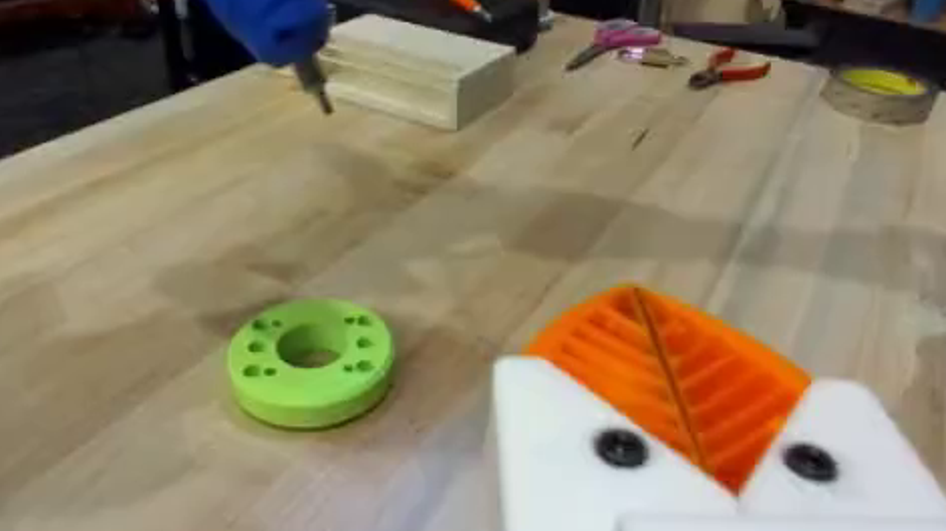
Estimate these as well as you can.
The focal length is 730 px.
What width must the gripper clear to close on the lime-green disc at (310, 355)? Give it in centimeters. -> 8.4
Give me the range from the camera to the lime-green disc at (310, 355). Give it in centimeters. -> 41.1
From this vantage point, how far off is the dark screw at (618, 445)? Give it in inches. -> 4.6
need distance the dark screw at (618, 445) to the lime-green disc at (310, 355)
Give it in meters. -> 0.315
